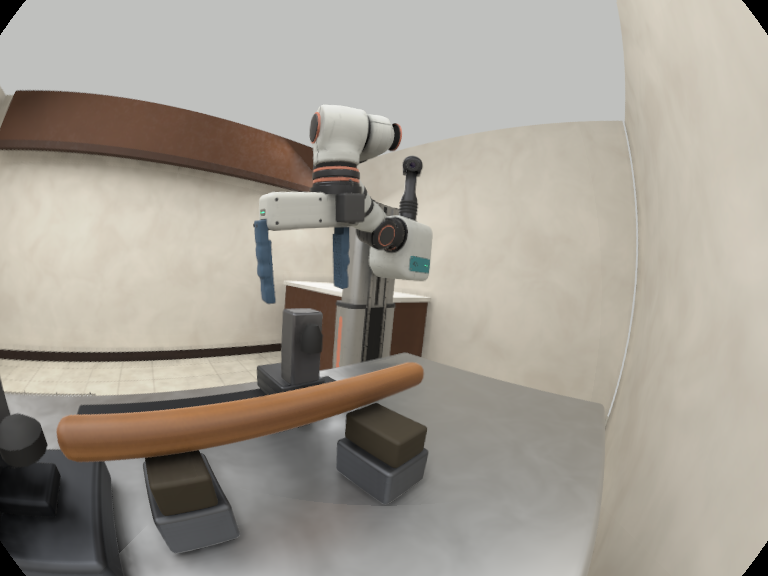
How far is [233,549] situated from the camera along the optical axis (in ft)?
0.311

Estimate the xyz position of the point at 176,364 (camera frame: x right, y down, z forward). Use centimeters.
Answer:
(-191.8, 70.7, 199.3)

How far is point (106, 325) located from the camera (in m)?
1.566

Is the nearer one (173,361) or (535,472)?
(535,472)

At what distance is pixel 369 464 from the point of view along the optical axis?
0.567ft

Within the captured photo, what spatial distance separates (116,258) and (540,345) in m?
3.604

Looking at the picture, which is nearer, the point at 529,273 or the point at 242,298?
the point at 529,273

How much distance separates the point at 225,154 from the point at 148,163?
2.559 feet

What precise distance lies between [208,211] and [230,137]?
74.9 centimetres

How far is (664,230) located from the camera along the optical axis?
2.446 feet

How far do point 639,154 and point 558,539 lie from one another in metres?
2.016

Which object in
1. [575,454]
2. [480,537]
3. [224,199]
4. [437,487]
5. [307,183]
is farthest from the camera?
[307,183]

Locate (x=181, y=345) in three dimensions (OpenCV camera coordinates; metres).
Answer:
(-1.967, 0.559, 2.153)

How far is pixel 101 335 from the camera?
5.001 feet

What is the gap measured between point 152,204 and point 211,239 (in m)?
0.708

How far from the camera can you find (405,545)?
0.124 metres

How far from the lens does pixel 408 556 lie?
0.374ft

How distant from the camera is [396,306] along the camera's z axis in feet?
7.268

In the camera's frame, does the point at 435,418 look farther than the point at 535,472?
Yes

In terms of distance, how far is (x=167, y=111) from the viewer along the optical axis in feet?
5.140

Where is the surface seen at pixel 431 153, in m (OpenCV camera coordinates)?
(0.481, -1.361, 2.552)

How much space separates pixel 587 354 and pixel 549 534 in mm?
2013

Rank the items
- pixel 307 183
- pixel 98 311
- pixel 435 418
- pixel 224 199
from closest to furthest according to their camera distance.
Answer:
pixel 435 418, pixel 98 311, pixel 224 199, pixel 307 183
